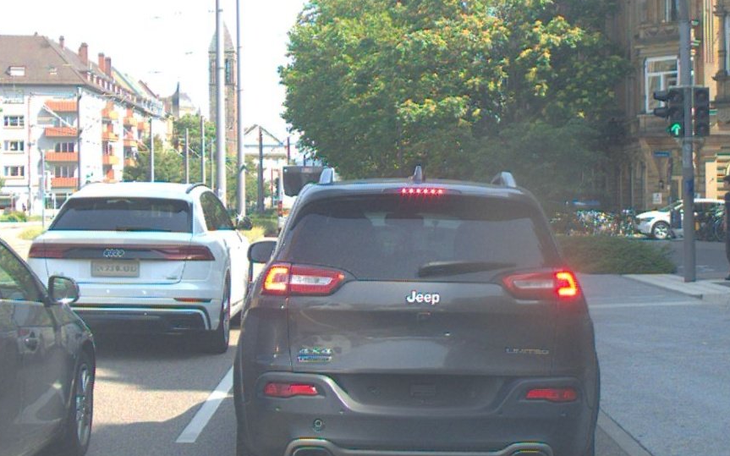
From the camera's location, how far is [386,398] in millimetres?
6310

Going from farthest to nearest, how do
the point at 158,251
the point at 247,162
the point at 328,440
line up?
the point at 247,162 > the point at 158,251 > the point at 328,440

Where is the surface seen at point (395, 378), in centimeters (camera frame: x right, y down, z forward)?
(14, 67, 634)

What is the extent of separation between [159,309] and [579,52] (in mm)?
56904

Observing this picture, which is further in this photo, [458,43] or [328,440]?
[458,43]

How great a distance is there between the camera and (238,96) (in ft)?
180

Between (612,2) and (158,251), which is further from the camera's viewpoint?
(612,2)

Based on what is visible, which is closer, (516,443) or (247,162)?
(516,443)

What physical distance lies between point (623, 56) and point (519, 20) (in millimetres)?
8021

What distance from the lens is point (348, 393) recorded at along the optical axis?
20.6 feet

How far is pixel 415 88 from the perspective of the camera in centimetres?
6520

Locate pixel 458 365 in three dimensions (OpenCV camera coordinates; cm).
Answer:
(43, 60, 625)

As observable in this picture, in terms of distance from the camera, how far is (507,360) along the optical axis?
20.7 ft

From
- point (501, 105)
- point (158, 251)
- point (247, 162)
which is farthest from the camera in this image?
point (501, 105)

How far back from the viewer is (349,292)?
20.7 ft

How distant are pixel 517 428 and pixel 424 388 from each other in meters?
0.46

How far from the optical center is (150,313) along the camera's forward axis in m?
12.8

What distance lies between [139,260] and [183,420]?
3.38m

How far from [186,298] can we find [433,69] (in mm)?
57823

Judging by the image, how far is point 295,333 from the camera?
6.38 metres

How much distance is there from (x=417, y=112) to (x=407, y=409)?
56.0 m

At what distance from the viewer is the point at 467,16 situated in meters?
62.4

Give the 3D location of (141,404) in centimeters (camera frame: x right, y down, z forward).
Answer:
(-169, 127, 1038)
